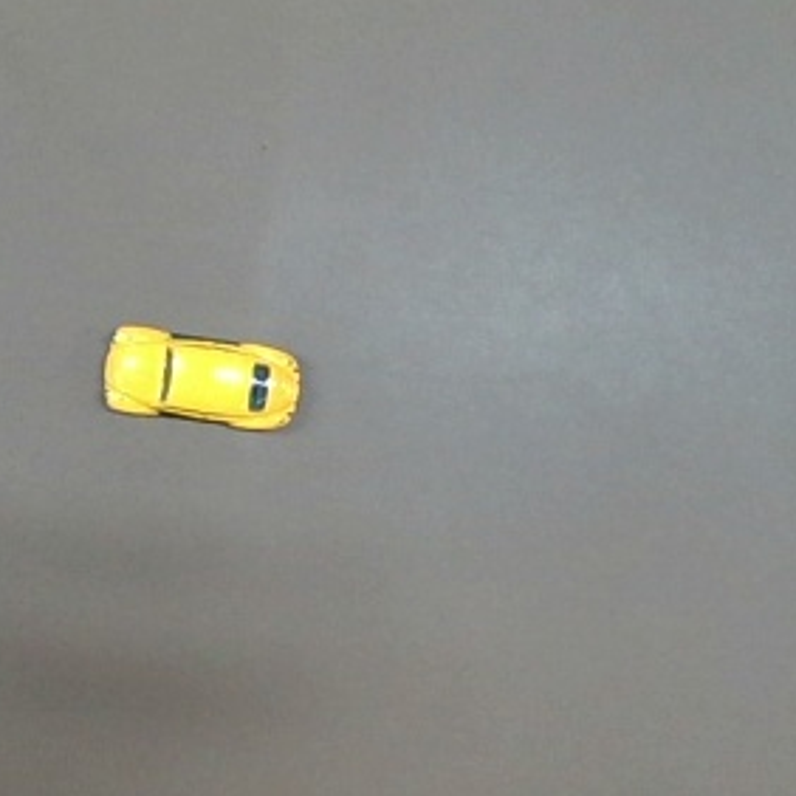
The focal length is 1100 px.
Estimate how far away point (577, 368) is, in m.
0.616
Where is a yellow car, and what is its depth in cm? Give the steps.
Position in the image: (165, 374)
Endpoints: (105, 366), (298, 391)
Span in the image = sqrt((298 - 105)^2 + (391 - 366)^2) = 195 px
True span: about 10.3 cm
Depth = focal length * true span / span in the image = 1100 * 10.3 / 195 = 58.1 cm
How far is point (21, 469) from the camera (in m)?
0.613
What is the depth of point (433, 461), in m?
0.617
